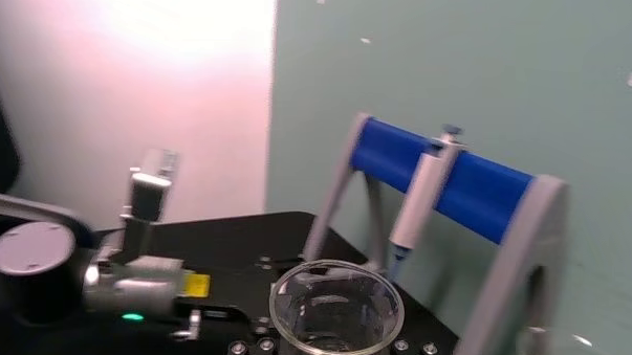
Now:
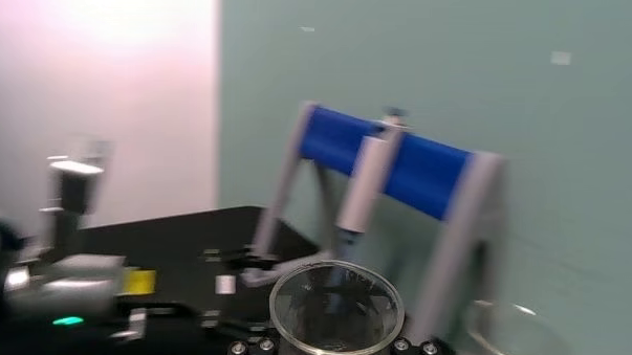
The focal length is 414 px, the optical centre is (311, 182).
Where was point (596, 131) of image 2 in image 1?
out of view
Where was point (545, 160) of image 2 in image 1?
[612, 186]
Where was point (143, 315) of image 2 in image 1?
[199, 317]
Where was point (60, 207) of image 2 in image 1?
[131, 214]
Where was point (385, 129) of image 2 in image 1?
[441, 147]
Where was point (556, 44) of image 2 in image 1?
[629, 65]
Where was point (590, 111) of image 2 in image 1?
out of view
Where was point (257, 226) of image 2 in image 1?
[308, 234]
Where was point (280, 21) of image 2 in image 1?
[337, 33]
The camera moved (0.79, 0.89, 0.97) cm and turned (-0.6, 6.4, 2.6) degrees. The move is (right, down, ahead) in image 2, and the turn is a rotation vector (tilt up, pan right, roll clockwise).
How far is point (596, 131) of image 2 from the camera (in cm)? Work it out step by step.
In image 1: out of view, so can't triangulate
Depth ≈ 36.4 cm
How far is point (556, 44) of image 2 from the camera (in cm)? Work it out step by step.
In image 1: (629, 65)
Lens distortion: small
Corrected for the turn = (629, 65) rotated by (0.6, -6.4, -2.6) degrees = (557, 57)
Disparity in y = 57 - 44 = 13 px
Pixels from centre = 57 - 182 = -125 px
Depth = (focal length × move down - pixels from centre × move ahead) / disparity = (414 × 0.89 - (-125) × 0.97) / 13 = (368.46 - (-121.25)) / 13 = 489.71 / 13 = 37.7 cm
